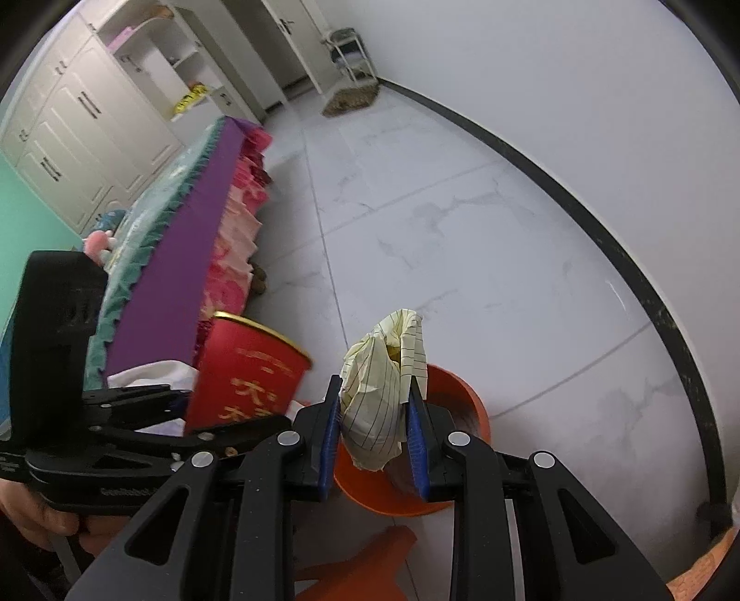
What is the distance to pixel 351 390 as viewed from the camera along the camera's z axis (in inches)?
4.16

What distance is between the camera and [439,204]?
36.00 inches

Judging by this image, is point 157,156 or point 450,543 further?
point 157,156

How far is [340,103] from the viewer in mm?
1706

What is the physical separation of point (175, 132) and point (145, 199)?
1.377 m

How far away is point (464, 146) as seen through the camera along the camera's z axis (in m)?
1.039

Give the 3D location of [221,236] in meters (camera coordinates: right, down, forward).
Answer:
(-0.438, -0.229, 0.747)

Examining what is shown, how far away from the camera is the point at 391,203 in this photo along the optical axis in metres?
1.002

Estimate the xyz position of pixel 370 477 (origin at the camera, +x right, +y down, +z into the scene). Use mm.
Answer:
(2, 298, 459)

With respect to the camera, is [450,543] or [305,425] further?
[450,543]

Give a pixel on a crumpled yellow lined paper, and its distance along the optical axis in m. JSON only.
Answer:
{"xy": [382, 384], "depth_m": 0.109}

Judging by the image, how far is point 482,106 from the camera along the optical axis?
0.843 meters

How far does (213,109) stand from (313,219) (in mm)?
1575

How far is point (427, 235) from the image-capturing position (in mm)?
866

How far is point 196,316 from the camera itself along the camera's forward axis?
544mm

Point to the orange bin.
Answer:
(467, 412)

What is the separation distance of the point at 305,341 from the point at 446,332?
411 millimetres

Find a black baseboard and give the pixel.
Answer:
[615, 250]

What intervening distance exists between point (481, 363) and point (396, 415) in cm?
58.0

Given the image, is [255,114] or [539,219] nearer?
[539,219]

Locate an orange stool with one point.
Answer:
[366,560]
